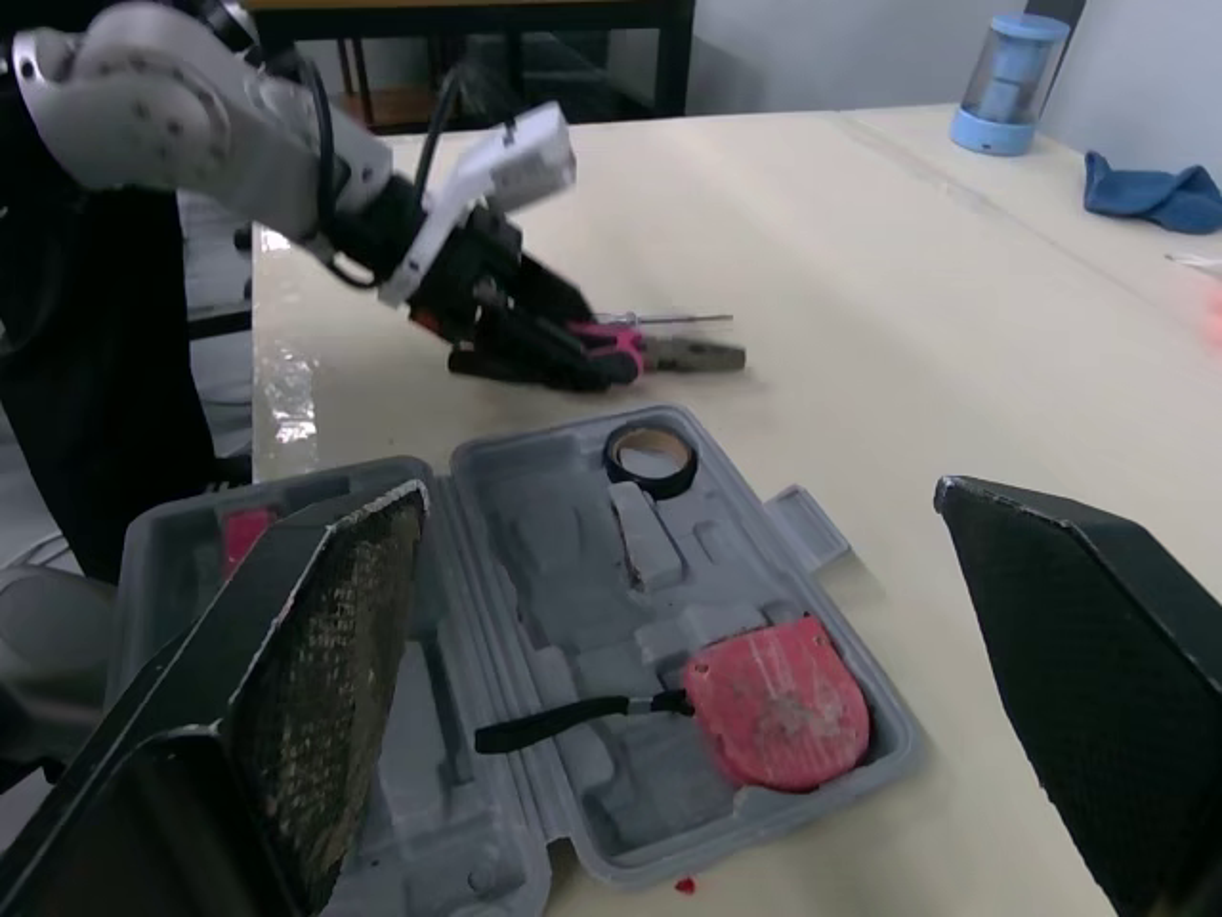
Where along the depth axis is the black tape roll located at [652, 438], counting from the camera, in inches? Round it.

14

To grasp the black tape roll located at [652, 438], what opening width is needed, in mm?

45

